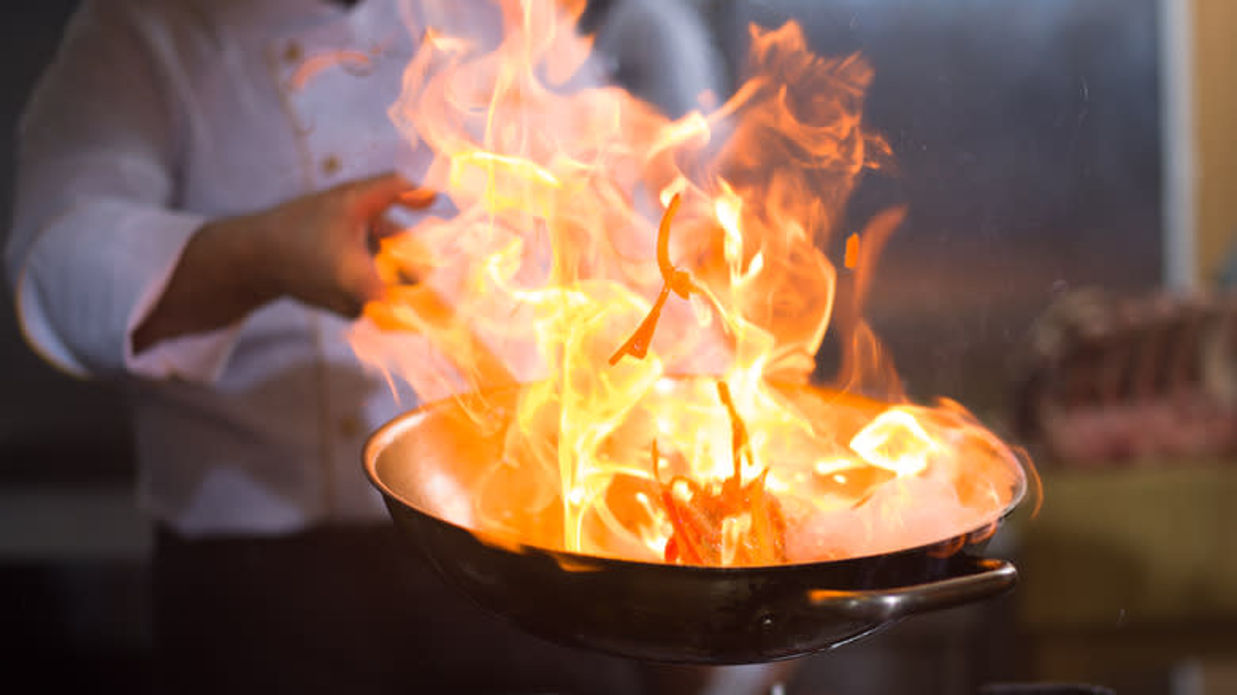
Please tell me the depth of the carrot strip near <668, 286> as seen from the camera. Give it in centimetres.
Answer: Its depth is about 64.7 cm.
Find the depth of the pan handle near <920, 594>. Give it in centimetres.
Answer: Depth: 50.4 cm.
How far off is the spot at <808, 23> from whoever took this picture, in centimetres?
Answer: About 83.0 cm.
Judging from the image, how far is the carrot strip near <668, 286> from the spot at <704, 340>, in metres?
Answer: Approximately 0.207 m.
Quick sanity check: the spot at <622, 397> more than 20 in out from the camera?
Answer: yes
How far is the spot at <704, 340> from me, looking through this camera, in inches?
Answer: Its depth is about 33.5 in.
